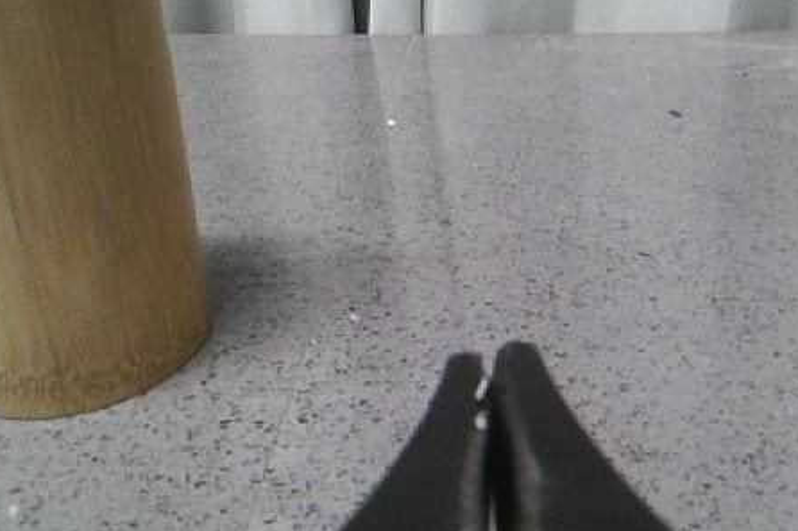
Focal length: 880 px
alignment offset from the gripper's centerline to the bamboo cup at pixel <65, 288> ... 11.9cm to the left, then 4.4cm down
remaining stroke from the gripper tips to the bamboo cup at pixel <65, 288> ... 11.8cm
